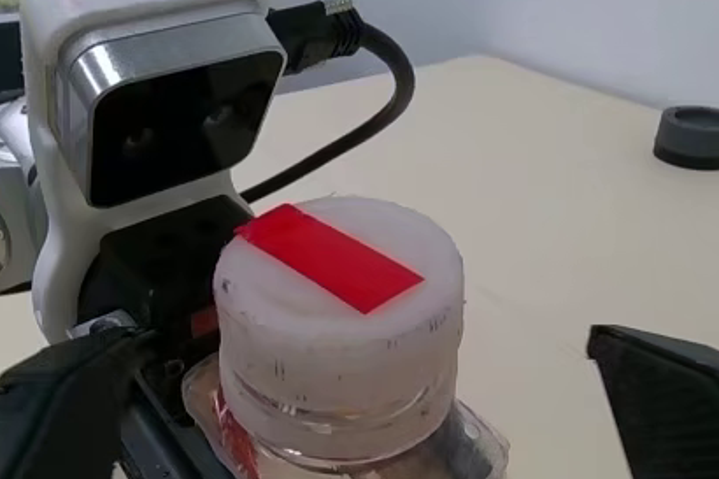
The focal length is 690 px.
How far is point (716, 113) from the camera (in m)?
0.60
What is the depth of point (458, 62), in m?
0.87
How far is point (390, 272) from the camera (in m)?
0.11
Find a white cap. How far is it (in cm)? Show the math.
Position in the image: (341, 293)
Endpoints: (221, 329), (462, 329)
Apparent size = 462 − 221 = 241 px
True size ≈ 3.7 cm
Depth = focal length × true size ÷ apparent size = 690 × 3.7 ÷ 241 = 10.6 cm
